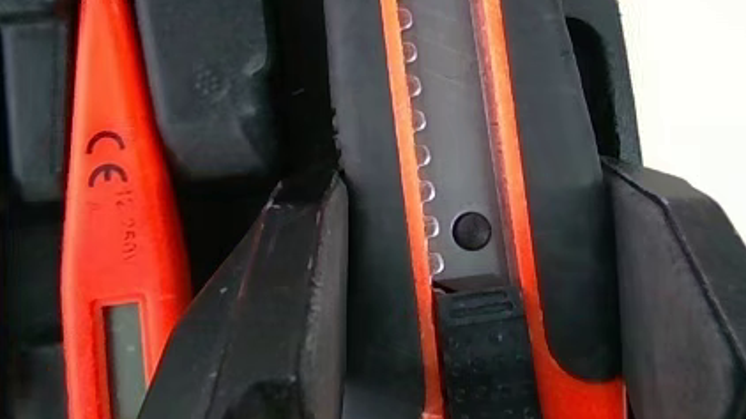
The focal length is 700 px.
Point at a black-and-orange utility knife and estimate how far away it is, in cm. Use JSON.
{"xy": [485, 402], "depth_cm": 8.7}
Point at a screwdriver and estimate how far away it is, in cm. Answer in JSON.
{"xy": [124, 276], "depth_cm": 9.2}
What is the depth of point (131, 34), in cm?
10.2
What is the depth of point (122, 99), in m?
0.098
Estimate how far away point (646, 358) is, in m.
0.082
